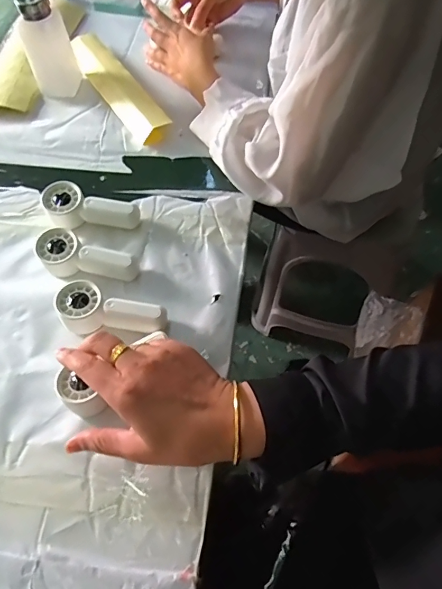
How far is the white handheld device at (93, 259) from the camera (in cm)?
45.7
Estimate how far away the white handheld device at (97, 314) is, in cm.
43.2
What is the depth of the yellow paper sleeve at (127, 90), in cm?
61.5
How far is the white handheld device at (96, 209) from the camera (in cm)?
49.4
